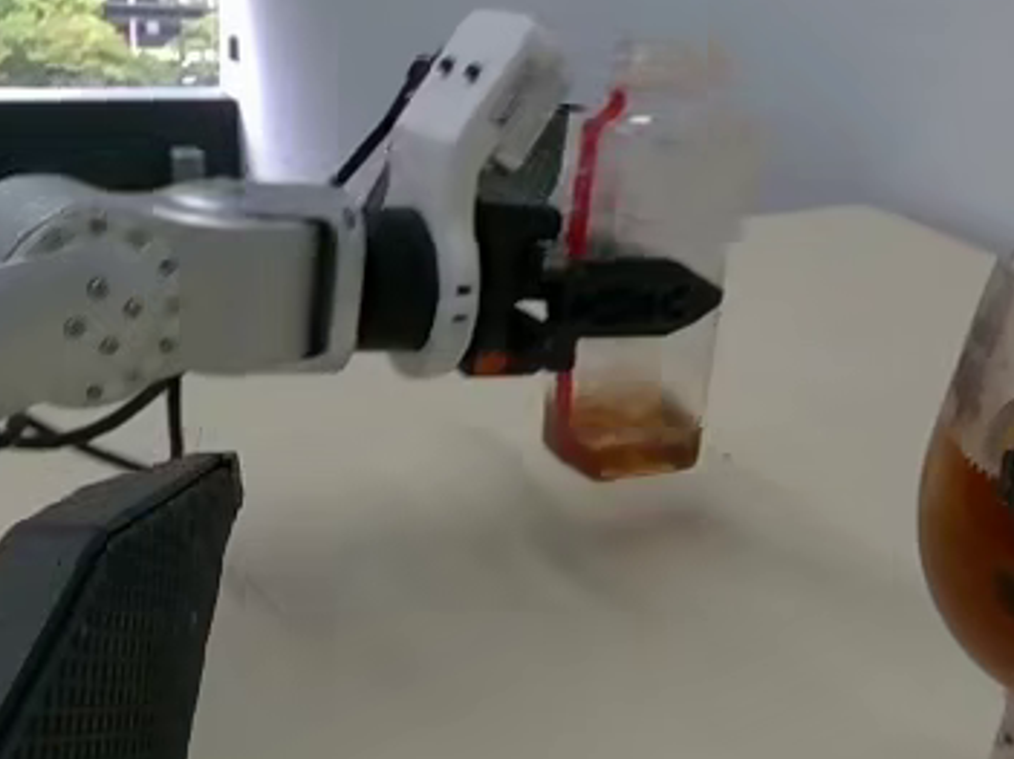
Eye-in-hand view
Input: Relative to where the bottle is in the frame, is the drink up or down?
Output: down
Input: Should the bottle go left or right if it is to be horizontally centred in this photo?
Output: left
